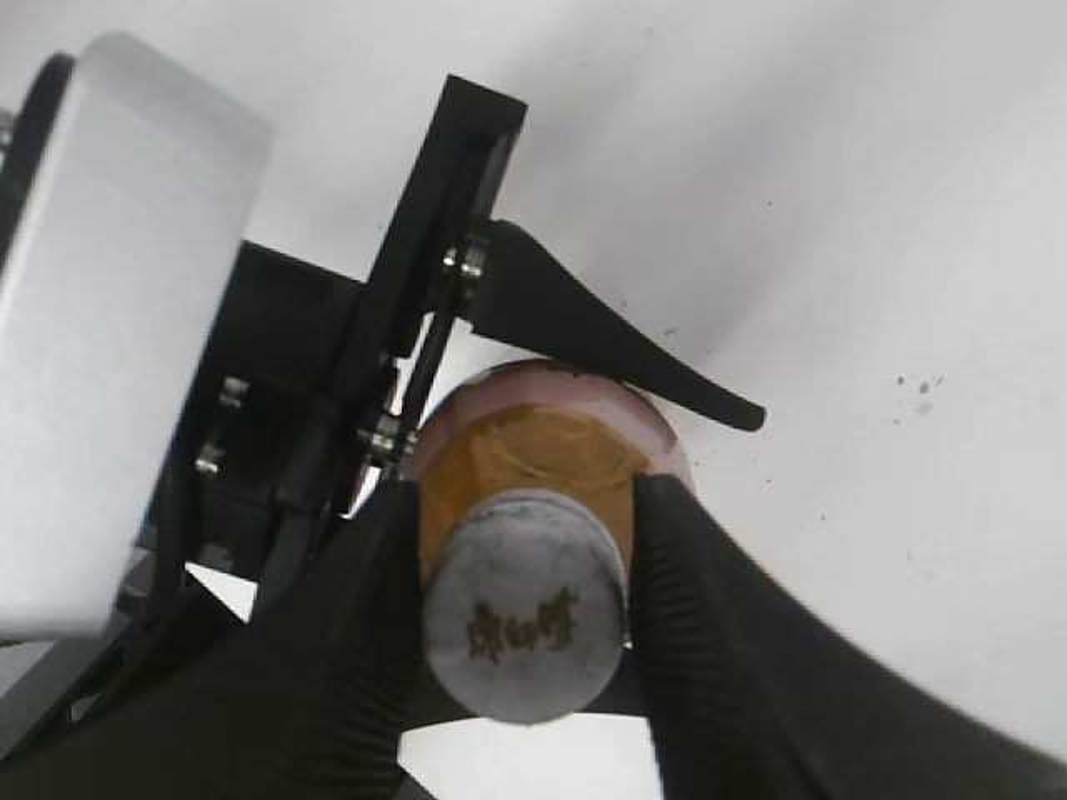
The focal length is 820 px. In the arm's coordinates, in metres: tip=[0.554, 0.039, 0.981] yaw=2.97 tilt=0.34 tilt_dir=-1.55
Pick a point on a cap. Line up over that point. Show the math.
Cap: pixel (524, 625)
Where the gripper would land: (529, 541)
Offset right in the picture ≈ 0.000 m
Offset up in the picture ≈ -0.008 m
Picture right, in the arm's axes = (cos(yaw), sin(yaw)) = (cos(2.97), sin(2.97)) = (-0.985, 0.171)
Picture up, in the arm's axes = (-sin(yaw), cos(yaw)) = (-0.171, -0.985)
Move = offset right × picture right + offset up × picture up = 0.000 × (-0.985, 0.171) + (-0.008) × (-0.171, -0.985) = (0.001, 0.008) m
Target = tip + move = (0.554, 0.039) + (0.001, 0.008) = (0.555, 0.047) m
Length of the move = √(0.001² + 0.008²) = 0.008 m
Already lined up (within 0.02 m)? 0.008 < 0.02, so yes
